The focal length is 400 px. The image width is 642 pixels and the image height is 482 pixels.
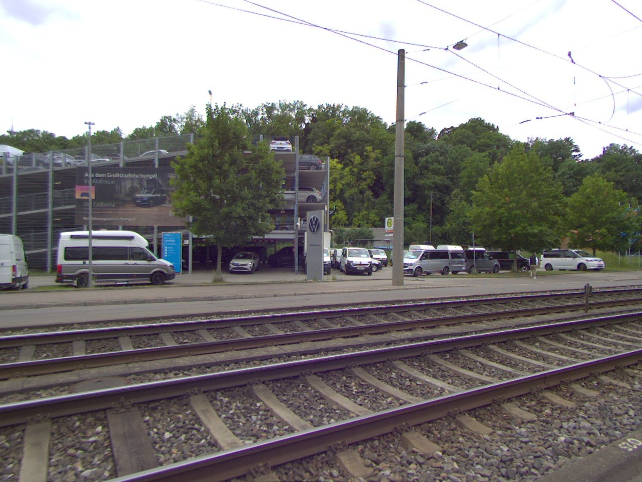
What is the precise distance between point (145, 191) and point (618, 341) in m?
27.7

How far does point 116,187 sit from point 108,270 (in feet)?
30.7

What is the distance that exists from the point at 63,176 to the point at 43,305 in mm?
24423

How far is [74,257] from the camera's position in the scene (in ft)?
64.2

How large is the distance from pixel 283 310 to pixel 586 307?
280 inches

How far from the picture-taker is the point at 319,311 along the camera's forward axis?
860 centimetres

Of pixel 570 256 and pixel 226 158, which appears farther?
pixel 570 256

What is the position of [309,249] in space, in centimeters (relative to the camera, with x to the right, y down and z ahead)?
(-63, 44, 2143)

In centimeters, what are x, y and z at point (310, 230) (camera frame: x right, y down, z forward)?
(-58, -56, 2139)

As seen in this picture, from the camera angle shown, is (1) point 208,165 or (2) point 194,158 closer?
(2) point 194,158

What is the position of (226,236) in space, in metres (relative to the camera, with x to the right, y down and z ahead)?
(-4.37, -0.19, 18.03)

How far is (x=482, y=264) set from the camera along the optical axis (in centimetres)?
3353

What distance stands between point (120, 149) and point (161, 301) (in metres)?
20.9

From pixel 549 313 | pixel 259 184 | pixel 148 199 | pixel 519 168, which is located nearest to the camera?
pixel 549 313

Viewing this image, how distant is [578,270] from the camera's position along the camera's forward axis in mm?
32029

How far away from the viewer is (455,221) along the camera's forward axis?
186 feet

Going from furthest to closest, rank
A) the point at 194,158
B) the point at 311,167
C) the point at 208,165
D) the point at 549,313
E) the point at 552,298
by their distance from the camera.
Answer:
the point at 311,167 → the point at 208,165 → the point at 194,158 → the point at 552,298 → the point at 549,313

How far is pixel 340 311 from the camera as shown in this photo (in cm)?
884

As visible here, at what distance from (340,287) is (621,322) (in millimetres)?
9953

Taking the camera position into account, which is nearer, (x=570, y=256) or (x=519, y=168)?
(x=519, y=168)

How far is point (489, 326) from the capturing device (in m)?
7.45

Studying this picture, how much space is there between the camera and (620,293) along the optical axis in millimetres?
14511

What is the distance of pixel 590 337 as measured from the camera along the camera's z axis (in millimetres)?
6952
